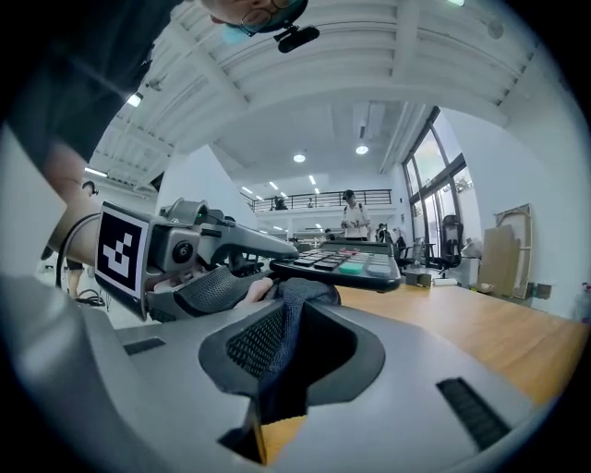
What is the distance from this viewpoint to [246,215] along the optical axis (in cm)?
531.1

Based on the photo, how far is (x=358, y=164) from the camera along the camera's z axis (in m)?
6.09

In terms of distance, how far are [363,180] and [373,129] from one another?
2539mm

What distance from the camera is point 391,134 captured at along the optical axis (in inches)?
162.39

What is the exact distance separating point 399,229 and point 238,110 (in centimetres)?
577.5

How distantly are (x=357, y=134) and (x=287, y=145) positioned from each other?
294.9 centimetres

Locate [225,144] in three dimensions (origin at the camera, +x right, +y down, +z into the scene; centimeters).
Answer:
(-298.9, -380.1, 498.2)

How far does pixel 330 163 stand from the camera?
6.23 m

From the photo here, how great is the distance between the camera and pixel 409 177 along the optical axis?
455.5 cm

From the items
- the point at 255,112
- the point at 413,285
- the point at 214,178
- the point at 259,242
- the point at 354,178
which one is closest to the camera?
the point at 259,242

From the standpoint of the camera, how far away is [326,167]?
251.04 inches

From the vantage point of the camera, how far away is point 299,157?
5.95 m

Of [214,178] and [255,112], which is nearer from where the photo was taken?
[255,112]

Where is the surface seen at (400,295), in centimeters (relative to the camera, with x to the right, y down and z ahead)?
(56.0, 33.0, 61.0)

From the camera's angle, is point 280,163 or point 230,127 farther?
point 280,163

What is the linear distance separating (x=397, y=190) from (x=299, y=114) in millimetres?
5027

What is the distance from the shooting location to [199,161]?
2.58 m
